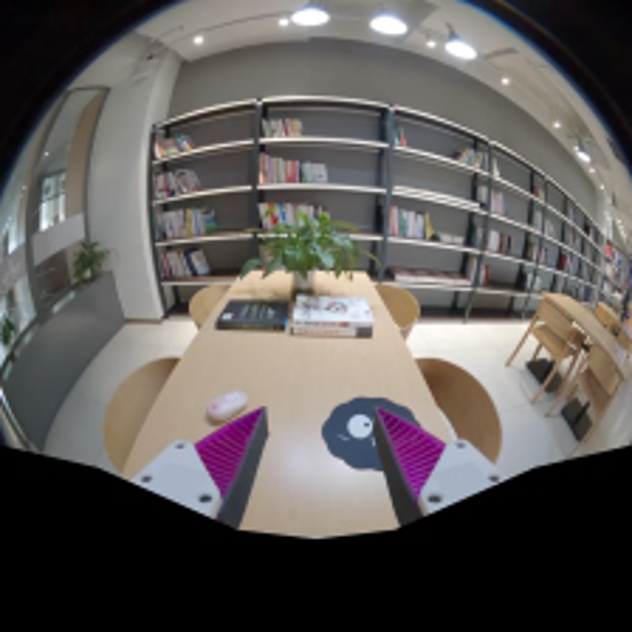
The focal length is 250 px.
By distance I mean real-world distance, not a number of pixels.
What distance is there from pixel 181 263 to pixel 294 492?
7.923ft

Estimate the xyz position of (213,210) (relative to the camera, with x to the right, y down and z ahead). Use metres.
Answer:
(-1.026, -1.040, 2.136)

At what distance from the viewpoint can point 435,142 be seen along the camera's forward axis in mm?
1767

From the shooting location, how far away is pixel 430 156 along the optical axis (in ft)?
5.36

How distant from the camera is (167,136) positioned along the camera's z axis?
1645 millimetres

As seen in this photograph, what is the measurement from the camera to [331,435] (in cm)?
46.3

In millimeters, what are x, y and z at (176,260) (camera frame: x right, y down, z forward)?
(-1424, -551, 2177)

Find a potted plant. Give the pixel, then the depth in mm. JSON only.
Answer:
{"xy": [308, 249], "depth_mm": 849}

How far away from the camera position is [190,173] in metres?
1.82

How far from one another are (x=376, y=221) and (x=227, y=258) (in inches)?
60.84

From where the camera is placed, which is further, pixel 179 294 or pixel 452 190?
pixel 179 294

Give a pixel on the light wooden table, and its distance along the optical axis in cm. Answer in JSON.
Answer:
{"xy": [292, 382], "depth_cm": 60.9}

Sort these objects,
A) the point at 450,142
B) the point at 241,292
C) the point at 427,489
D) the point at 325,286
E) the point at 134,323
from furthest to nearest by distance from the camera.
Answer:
the point at 134,323
the point at 450,142
the point at 325,286
the point at 241,292
the point at 427,489

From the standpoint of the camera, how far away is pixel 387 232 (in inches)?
77.60

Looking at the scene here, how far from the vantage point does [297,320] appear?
0.79 meters

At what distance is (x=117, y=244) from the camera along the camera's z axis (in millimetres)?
1836

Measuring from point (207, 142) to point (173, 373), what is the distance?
2.27 m

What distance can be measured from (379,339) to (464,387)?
0.33 metres

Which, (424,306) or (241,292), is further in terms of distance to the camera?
(424,306)
